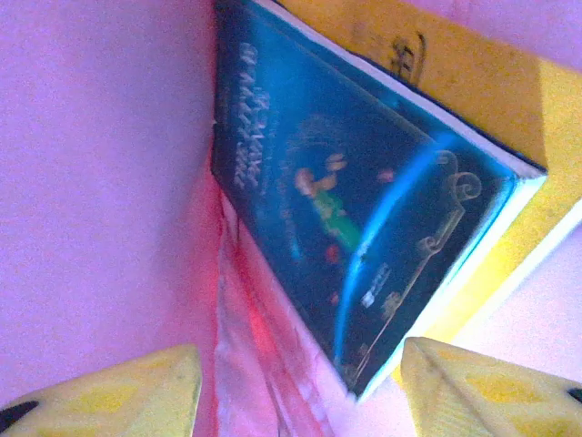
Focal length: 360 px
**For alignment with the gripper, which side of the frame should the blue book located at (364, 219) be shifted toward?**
left

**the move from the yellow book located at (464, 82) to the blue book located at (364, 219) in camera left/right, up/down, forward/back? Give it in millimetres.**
25 mm to the left, 43 mm down and 30 mm forward

